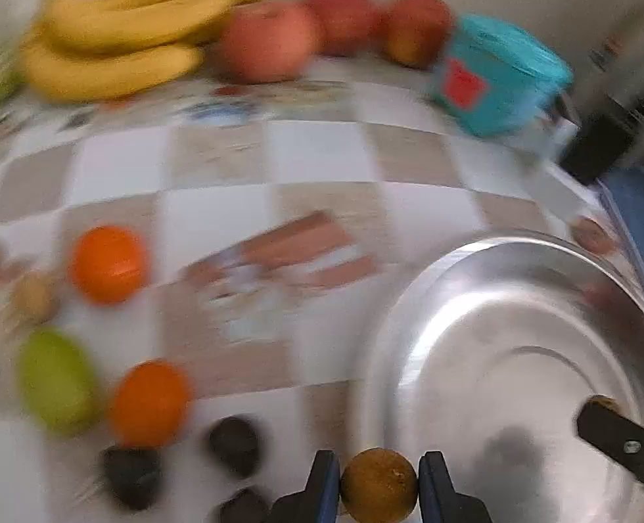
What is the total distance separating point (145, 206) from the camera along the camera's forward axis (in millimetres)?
220

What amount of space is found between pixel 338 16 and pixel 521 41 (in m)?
0.149

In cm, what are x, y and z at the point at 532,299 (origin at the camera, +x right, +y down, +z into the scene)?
(12.9, 1.9, 22.4)

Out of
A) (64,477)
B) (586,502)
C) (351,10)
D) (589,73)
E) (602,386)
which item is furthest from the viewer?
(589,73)

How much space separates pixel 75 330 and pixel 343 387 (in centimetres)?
14.0

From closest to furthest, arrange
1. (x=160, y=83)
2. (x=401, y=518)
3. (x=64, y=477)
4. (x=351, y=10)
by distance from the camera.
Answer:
(x=401, y=518)
(x=64, y=477)
(x=160, y=83)
(x=351, y=10)

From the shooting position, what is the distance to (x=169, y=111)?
266 mm

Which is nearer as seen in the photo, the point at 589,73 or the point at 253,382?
the point at 253,382

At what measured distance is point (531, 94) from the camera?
10.70 inches

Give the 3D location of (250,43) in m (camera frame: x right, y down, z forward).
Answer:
(-0.056, -0.163, 0.264)

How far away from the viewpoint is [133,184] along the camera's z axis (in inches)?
8.93

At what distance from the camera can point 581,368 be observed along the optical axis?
0.208 m

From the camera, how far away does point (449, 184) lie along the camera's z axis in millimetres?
269

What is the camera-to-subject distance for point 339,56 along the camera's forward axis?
34.2 cm

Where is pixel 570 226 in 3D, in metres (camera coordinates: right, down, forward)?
(0.194, -0.038, 0.279)

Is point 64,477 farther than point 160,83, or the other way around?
point 160,83

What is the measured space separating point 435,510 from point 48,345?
0.158 metres

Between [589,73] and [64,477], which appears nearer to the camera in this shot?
[64,477]

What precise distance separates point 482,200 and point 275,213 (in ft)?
0.473

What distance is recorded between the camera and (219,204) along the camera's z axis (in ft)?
0.746

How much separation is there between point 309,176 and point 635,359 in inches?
9.76

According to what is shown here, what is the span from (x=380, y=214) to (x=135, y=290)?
14.3cm

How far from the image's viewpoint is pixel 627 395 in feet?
0.657
